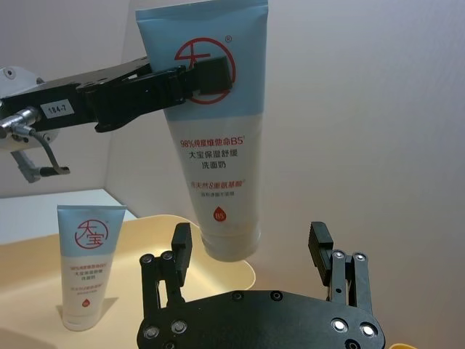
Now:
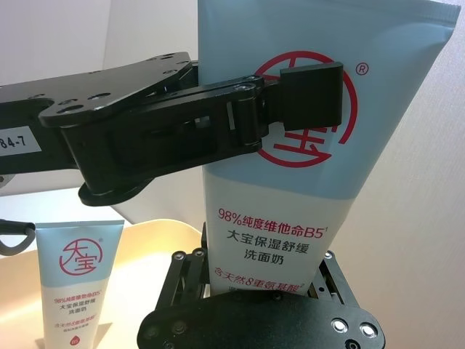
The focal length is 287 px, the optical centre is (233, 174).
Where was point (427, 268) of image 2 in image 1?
[380, 252]
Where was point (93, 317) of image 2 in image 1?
[100, 285]
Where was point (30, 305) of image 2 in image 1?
[53, 278]
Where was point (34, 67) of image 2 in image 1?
hidden
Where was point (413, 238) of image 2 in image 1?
[368, 226]
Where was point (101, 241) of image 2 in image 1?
[107, 222]
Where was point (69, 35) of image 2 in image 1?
[92, 57]
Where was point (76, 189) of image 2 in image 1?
[96, 190]
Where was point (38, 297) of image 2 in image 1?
[59, 273]
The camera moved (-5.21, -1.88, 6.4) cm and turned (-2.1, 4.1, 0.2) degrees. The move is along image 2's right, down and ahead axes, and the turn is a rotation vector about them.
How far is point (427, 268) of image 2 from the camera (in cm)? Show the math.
Same point in image 1: (380, 252)
Lens distortion: small
Without the rotation = (380, 252) rotated by (2.1, -4.1, -0.2) degrees = (354, 238)
Disparity in x = 354 - 427 = -73 px
Pixels from centre = 354 - 233 = 121 px
Depth = (focal length * move right - pixels from centre * move ahead) / disparity = (287 * (-5.21) - 121 * 6.4) / (-73) = (-1495.27 - 774.4) / (-73) = -2269.67 / (-73) = 31.1 cm
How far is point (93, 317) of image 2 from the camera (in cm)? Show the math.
Same point in image 1: (100, 285)
Lens distortion: small
Without the rotation = (100, 285) rotated by (2.1, -4.1, -0.2) degrees = (77, 277)
Disparity in y = 277 - 317 = -40 px
Pixels from centre = 277 - 174 = 103 px
Depth = (focal length * move down - pixels from centre * move ahead) / disparity = (287 * (-1.88) - 103 * 6.4) / (-40) = (-539.56 - 659.2) / (-40) = -1198.76 / (-40) = 30.0 cm
